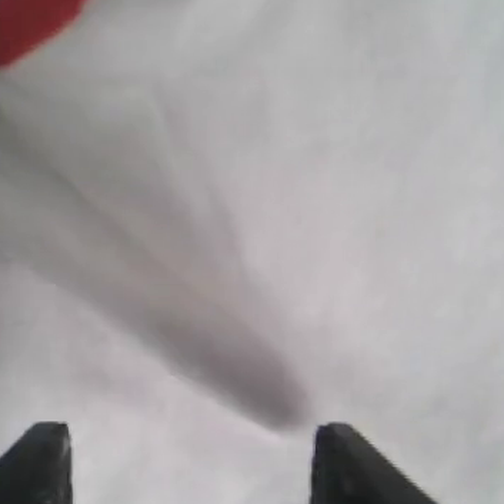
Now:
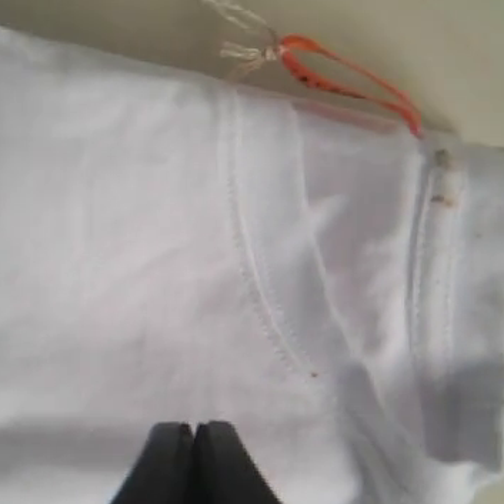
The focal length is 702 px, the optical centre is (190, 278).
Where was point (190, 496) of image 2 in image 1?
on the gripper
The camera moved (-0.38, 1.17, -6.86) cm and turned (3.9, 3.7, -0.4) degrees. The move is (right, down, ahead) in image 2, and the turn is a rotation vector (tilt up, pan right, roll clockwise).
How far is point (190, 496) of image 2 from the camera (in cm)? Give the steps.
Same point in image 1: it moves with the camera, so can't triangulate
Depth ≈ 9.5 cm
